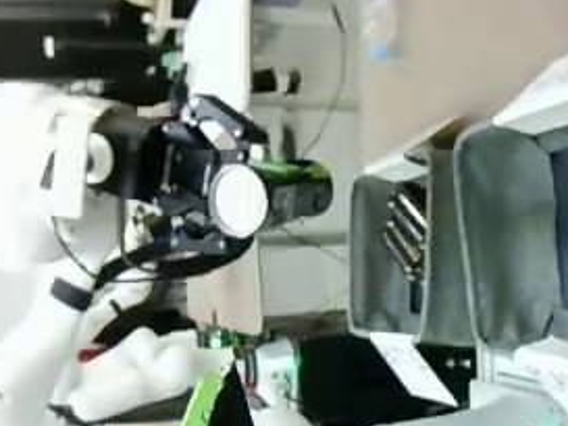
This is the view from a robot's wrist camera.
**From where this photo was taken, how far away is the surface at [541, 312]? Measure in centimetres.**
72.9 cm or so.

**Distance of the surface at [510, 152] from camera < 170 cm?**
yes

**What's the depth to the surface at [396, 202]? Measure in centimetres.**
The camera is 99.6 cm from the surface at [396, 202].

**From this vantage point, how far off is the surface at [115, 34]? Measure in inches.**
Roughly 247.1 in.

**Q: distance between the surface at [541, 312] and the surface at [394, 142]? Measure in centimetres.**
About 44.8 cm, straight-line.

